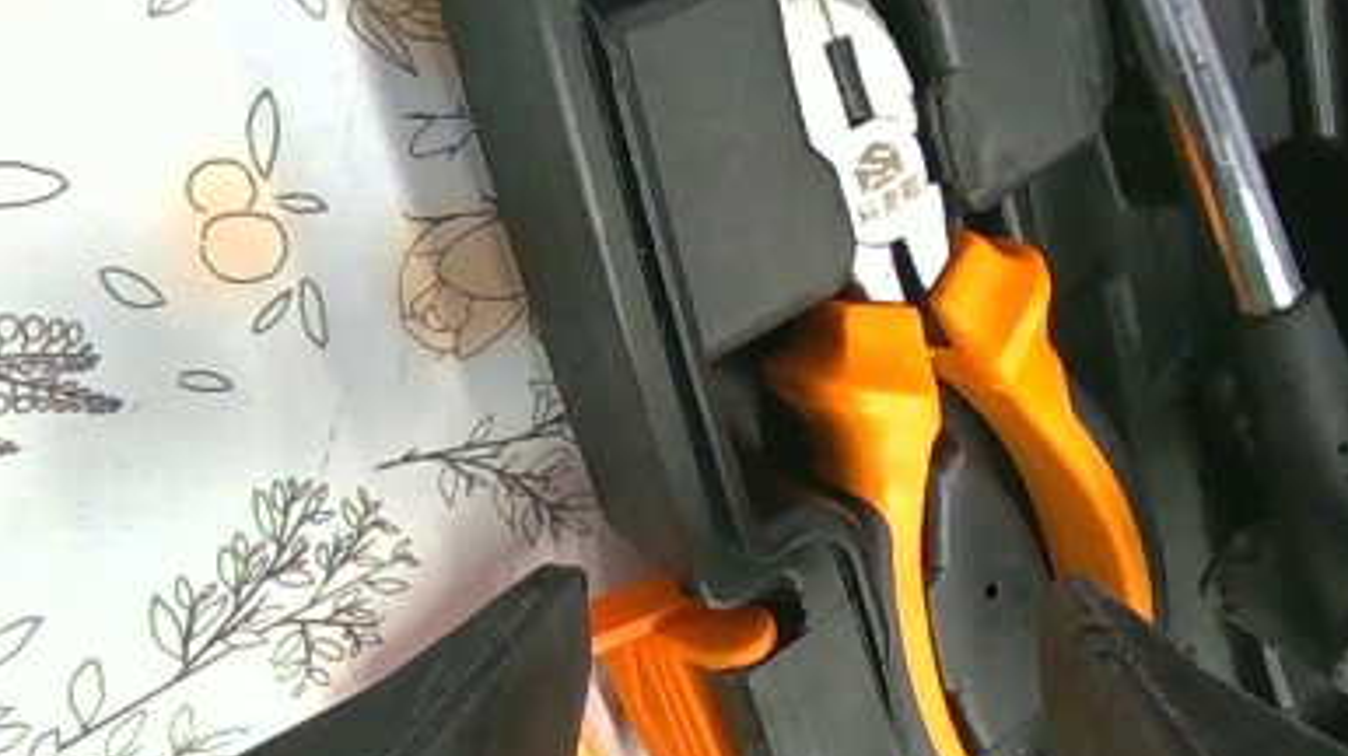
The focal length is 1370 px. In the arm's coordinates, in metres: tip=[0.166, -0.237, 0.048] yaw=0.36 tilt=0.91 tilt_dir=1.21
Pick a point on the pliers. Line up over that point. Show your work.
Pliers: pixel (947, 306)
Going straight down, the gripper lands at: (763, 581)
Offset right in the picture ~ 0.037 m
Offset up in the picture ~ 0.027 m
Picture right, in the arm's axes = (cos(yaw), sin(yaw)) = (cos(0.36), sin(0.36)) = (0.936, 0.352)
Picture up, in the arm's axes = (-sin(yaw), cos(yaw)) = (-0.352, 0.936)
Move = offset right * picture right + offset up * picture up = 0.037 * (0.936, 0.352) + 0.027 * (-0.352, 0.936) = (0.025, 0.038) m
Goal = tip + move = (0.166, -0.237) + (0.025, 0.038) = (0.191, -0.199) m
Distance to move = sqrt(0.025**2 + 0.038**2) = 0.045 m
Already lined up (within 0.02 m)? 0.045 >= 0.02, so no
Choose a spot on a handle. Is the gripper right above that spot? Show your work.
Handle: pixel (852, 369)
Going straight down, the gripper lands at: (763, 581)
Offset right in the picture ~ 0.020 m
Offset up in the picture ~ 0.021 m
Picture right, in the arm's axes = (cos(yaw), sin(yaw)) = (cos(0.36), sin(0.36)) = (0.936, 0.352)
Picture up, in the arm's axes = (-sin(yaw), cos(yaw)) = (-0.352, 0.936)
Move = offset right * picture right + offset up * picture up = 0.020 * (0.936, 0.352) + 0.021 * (-0.352, 0.936) = (0.011, 0.027) m
Goal = tip + move = (0.166, -0.237) + (0.011, 0.027) = (0.177, -0.210) m
Distance to move = sqrt(0.011**2 + 0.027**2) = 0.029 m
Lined up (within 0.02 m)? 0.029 >= 0.02, so no
